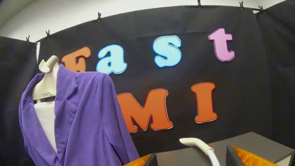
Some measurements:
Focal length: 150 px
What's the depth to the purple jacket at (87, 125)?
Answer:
About 38.4 cm
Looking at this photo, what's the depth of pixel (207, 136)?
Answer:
About 100.4 cm
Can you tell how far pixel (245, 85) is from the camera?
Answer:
About 100.9 cm
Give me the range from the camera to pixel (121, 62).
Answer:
About 107.6 cm
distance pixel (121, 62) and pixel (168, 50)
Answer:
About 34.6 cm
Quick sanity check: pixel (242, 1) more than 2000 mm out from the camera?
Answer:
No
